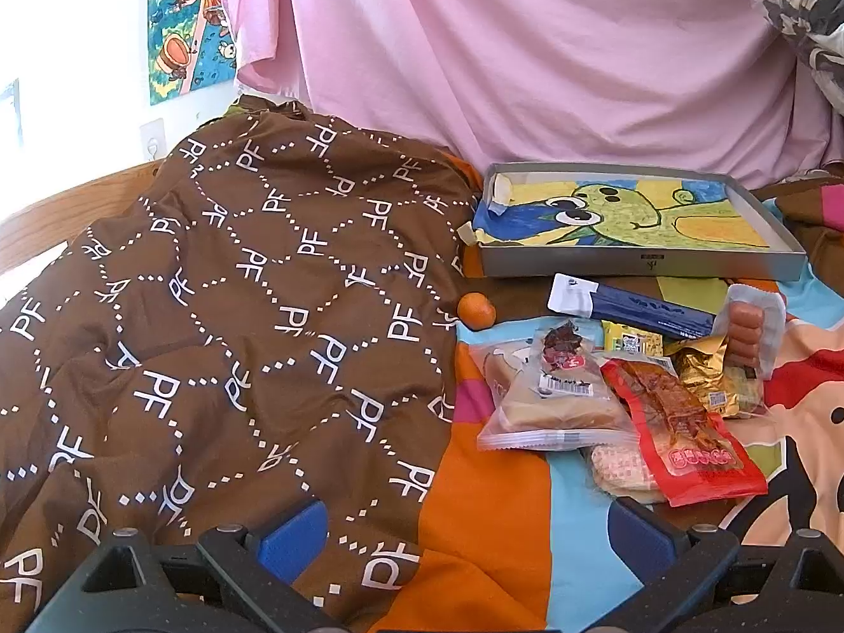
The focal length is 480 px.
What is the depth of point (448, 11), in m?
0.51
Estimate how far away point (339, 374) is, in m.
0.34
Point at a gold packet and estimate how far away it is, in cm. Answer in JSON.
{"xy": [620, 338], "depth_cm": 38.4}
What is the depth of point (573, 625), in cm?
19.7
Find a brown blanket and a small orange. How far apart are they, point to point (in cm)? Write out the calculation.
Brown blanket: pixel (238, 347), depth: about 31.8 cm
Small orange: pixel (475, 310), depth: about 41.9 cm
Difference across the image: about 17.8 cm
Depth difference = 41.9 - 31.8 = 10.1 cm
Total distance = sqrt(difference across the image^2 + depth difference^2) = sqrt(17.8^2 + 10.1^2) = 20.5 cm
